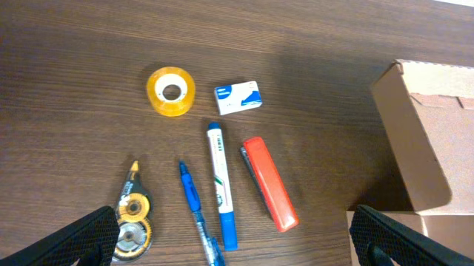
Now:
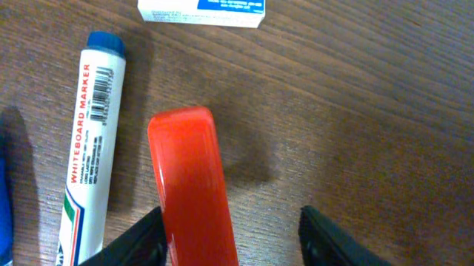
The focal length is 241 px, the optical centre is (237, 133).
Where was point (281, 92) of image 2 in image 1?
[274, 127]
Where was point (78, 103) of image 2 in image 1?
[213, 147]
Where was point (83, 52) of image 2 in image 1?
[209, 130]
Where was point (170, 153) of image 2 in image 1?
[252, 149]
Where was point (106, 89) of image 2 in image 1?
[219, 140]
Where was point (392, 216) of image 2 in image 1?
[332, 163]
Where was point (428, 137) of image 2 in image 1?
[336, 128]
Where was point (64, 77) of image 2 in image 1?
[199, 141]
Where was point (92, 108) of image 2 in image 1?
[218, 147]
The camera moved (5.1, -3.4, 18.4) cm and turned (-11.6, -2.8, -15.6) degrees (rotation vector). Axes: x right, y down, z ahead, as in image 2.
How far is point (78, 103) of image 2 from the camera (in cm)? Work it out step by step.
Match in image 1: (213, 147)
Lens distortion: small
Corrected for the turn = (213, 147) rotated by (11.6, 2.8, 15.6) degrees = (228, 93)
Parallax in x = 228 - 78 = 150 px
Pixels from centre = 228 - 237 = -9 px
Depth = (focal length * move right - pixels from centre * move ahead) / parallax = (241 * 5.1 - (-9) * 18.4) / 150 = (1229.1 - (-165.6)) / 150 = 1394.7 / 150 = 9.3 cm
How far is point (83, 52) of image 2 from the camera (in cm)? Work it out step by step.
Match in image 1: (209, 130)
Lens distortion: small
Corrected for the turn = (209, 130) rotated by (11.6, 2.8, 15.6) degrees = (229, 75)
Parallax in x = 229 - 83 = 146 px
Pixels from centre = 229 - 237 = -8 px
Depth = (focal length * move right - pixels from centre * move ahead) / parallax = (241 * 5.1 - (-8) * 18.4) / 146 = (1229.1 - (-147.2)) / 146 = 1376.3 / 146 = 9.4 cm
